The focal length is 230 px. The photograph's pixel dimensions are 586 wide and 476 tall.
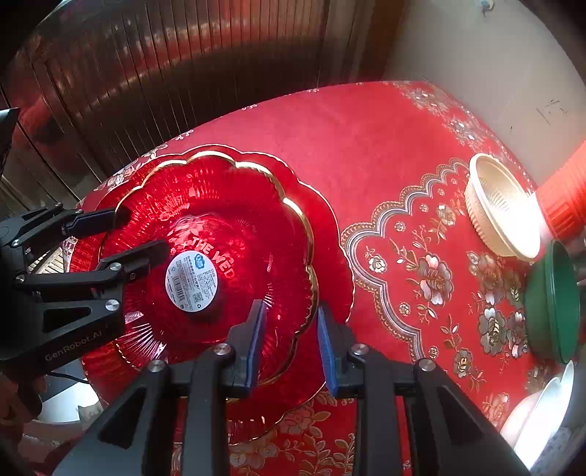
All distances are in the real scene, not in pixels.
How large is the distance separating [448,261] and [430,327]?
6.9 cm

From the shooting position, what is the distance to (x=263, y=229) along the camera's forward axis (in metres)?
0.163

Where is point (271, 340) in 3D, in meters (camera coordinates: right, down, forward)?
(-0.012, 0.058, 0.133)

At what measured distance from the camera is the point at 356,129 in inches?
9.78

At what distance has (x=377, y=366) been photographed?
67 mm

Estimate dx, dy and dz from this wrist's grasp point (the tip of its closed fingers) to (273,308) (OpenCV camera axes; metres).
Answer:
(-0.013, 0.004, 0.018)

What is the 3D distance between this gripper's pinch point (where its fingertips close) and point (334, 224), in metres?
0.057

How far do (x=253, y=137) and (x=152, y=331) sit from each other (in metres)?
0.217

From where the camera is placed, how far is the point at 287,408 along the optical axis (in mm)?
96

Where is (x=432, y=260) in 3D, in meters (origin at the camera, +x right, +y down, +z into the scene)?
(0.132, 0.012, 0.180)

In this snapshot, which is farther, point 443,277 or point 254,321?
point 443,277

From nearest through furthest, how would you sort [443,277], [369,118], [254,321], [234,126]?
[254,321], [443,277], [234,126], [369,118]

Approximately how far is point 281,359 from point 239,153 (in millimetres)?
144

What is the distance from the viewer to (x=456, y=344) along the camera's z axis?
0.490 feet

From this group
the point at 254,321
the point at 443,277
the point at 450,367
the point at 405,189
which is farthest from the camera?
the point at 405,189

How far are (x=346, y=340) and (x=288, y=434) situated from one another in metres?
0.103

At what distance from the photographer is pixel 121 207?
13.7cm

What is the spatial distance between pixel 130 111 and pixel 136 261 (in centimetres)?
40.7

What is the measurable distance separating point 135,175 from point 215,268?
0.104m

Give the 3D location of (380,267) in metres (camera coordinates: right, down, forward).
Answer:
(0.074, 0.016, 0.175)

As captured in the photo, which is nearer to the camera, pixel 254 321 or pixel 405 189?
pixel 254 321

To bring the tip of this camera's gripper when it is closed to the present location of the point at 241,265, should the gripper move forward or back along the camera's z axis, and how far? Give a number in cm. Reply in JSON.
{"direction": "forward", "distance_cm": 3.4}

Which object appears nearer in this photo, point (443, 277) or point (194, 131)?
point (443, 277)

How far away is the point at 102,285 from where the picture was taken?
7.9 centimetres

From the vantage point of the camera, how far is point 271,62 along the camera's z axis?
0.394 meters

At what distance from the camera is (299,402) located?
3.79 inches

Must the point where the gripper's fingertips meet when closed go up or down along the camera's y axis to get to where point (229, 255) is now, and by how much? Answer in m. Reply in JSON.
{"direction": "up", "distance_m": 0.031}
